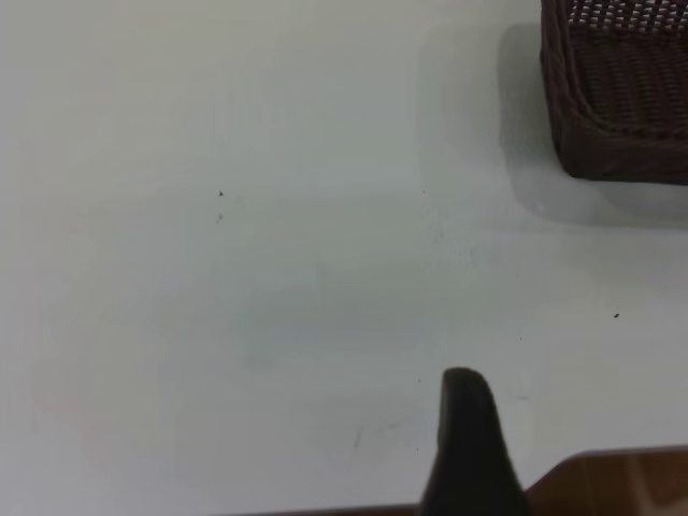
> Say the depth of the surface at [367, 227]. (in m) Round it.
0.35 m
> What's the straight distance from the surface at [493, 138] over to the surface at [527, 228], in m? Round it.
0.07 m
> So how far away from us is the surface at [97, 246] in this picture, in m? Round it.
0.34 m
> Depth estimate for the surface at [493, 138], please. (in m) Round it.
0.39 m
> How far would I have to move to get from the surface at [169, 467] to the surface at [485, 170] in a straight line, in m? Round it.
0.23 m
